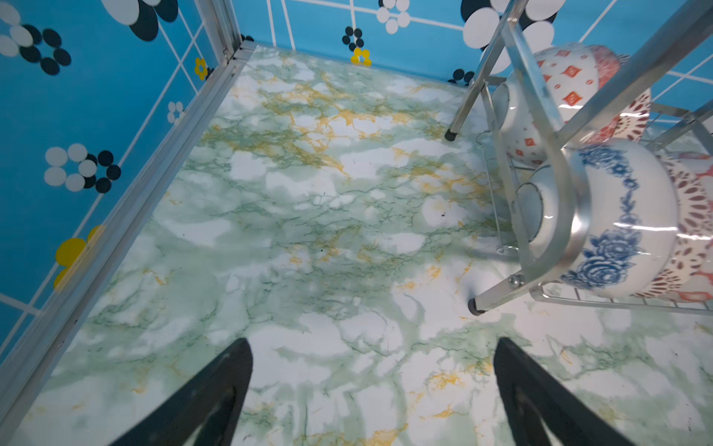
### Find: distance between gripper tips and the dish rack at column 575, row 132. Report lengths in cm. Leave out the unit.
17.2

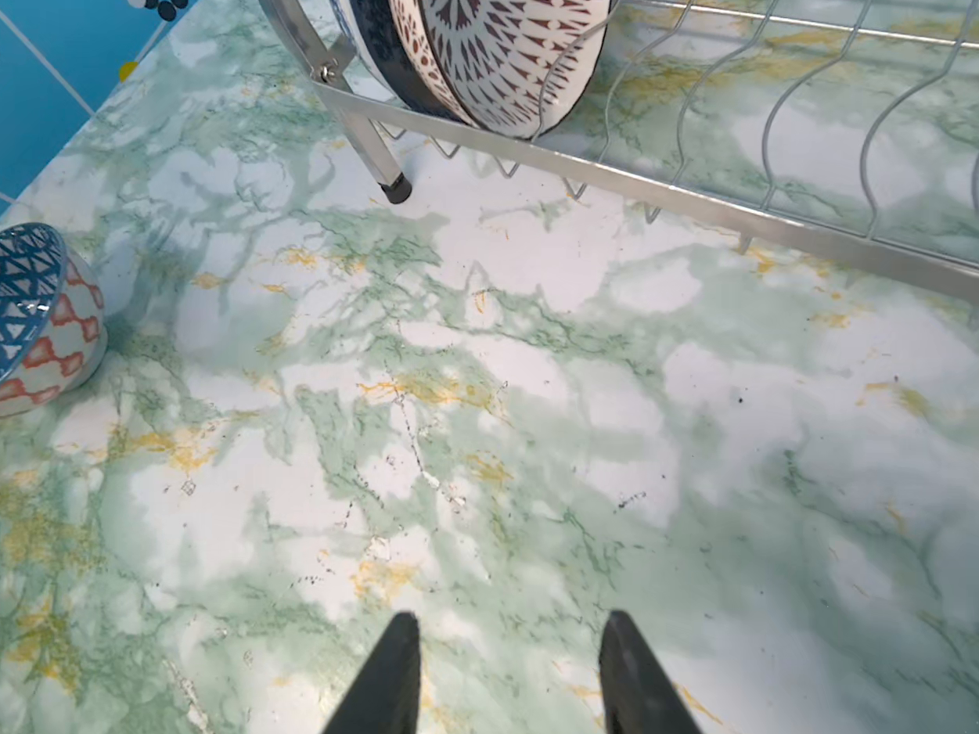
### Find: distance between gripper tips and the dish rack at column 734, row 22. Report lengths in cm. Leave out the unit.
32.8

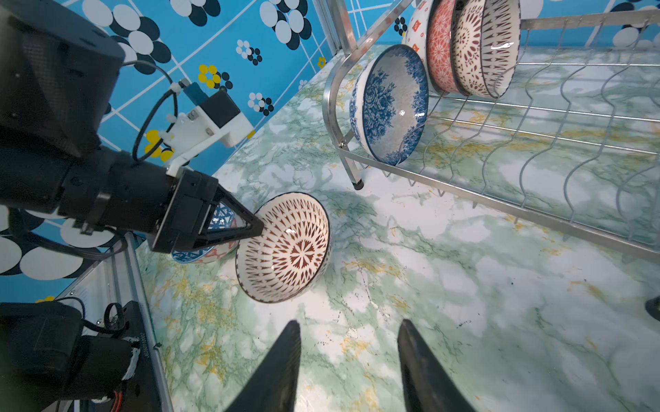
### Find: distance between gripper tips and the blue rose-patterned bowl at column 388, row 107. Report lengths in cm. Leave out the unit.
27.9

